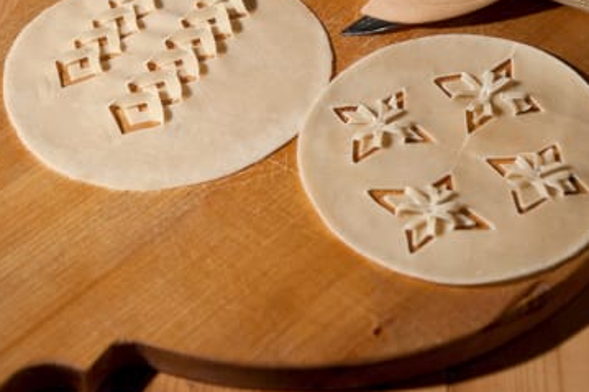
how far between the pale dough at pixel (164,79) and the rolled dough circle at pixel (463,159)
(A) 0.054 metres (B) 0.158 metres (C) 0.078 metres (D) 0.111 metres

B

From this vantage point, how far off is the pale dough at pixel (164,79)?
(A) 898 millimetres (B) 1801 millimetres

A

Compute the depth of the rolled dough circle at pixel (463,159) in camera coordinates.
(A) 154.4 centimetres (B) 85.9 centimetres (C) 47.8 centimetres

B

